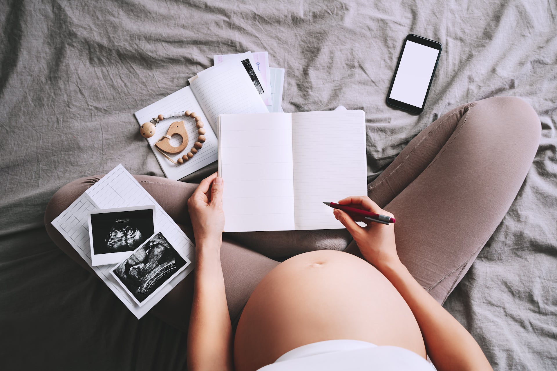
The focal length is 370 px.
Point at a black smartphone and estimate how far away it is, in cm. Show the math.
Location: (414, 73)
Edges: (403, 109), (425, 38)
Size in the image = √((425 − 403)² + (109 − 38)²) = 74 px
Real size ≈ 14.7 cm
Distance = focal length × real size / size in the image = 370 × 14.7 / 74 = 73.5 cm
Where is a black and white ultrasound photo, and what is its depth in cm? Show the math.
Location: (149, 267)
Edges: (126, 287), (173, 247)
Size in the image = √((173 − 126)² + (287 − 247)²) = 62 px
Real size ≈ 9.8 cm
Distance = focal length × real size / size in the image = 370 × 9.8 / 62 = 58.5 cm
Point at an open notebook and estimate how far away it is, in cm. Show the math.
Location: (289, 167)
Edges: (225, 185), (364, 147)
Size in the image = √((364 − 225)² + (185 − 147)²) = 144 px
Real size ≈ 24.7 cm
Distance = focal length × real size / size in the image = 370 × 24.7 / 144 = 63.5 cm
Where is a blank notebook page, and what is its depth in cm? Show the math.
Location: (326, 164)
Edges: (315, 228), (336, 110)
Size in the image = √((336 − 315)² + (228 − 110)²) = 120 px
Real size ≈ 20.6 cm
Distance = focal length × real size / size in the image = 370 × 20.6 / 120 = 63.5 cm
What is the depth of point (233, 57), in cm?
73.7
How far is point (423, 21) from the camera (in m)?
0.741
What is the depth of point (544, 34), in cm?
72.1
